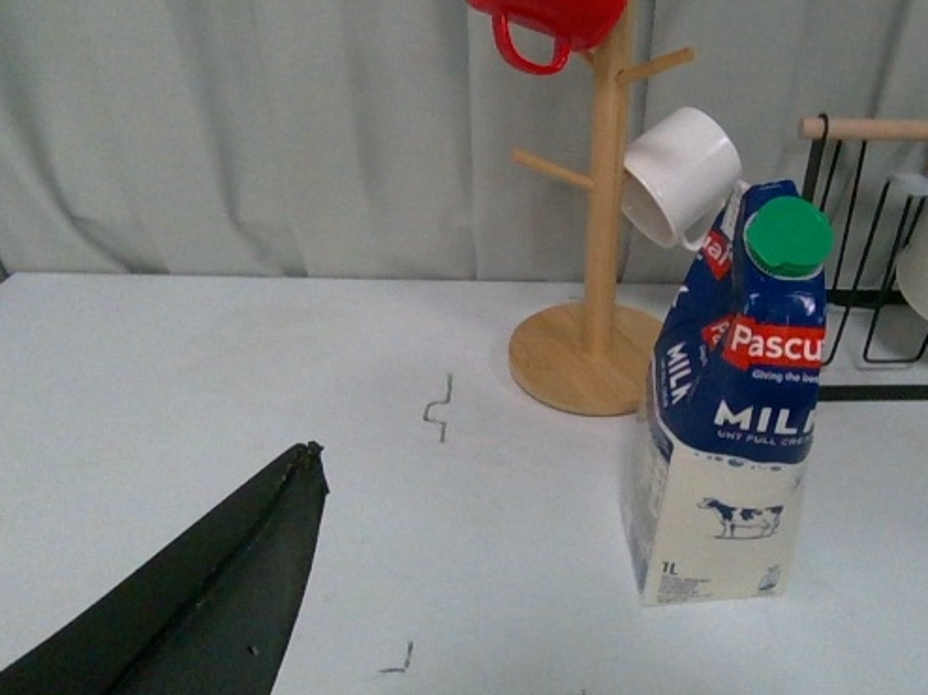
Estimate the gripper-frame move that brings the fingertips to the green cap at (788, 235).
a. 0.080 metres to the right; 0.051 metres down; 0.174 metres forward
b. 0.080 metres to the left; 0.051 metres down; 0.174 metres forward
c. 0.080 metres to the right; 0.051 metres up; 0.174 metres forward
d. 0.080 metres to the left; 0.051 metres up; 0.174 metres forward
a
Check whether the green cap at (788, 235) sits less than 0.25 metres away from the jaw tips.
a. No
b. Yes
b
